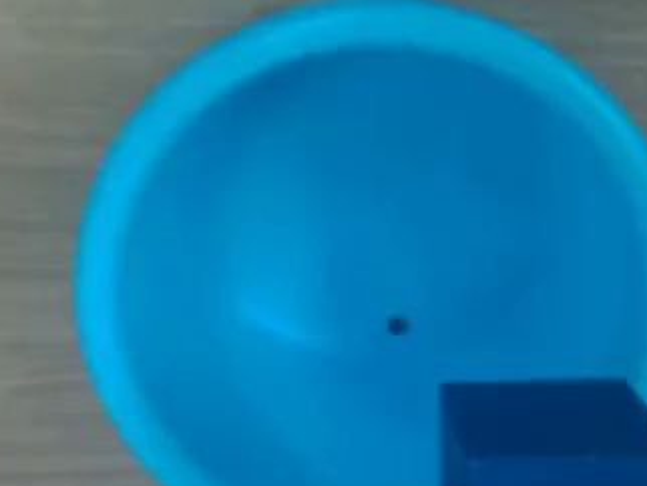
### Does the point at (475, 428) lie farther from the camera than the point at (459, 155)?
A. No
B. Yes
A. No

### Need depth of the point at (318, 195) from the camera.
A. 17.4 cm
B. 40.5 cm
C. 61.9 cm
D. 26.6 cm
D. 26.6 cm

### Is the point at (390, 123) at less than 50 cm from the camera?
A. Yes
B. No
A. Yes

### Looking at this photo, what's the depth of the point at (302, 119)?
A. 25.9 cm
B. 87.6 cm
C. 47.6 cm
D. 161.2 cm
A. 25.9 cm

